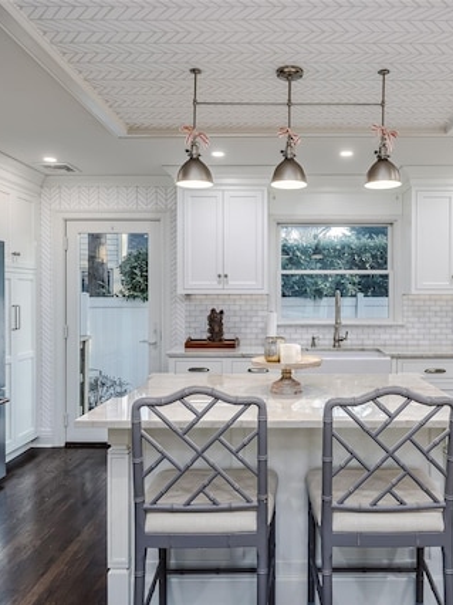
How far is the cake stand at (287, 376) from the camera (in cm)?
242.0
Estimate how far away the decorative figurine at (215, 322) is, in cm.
466.4
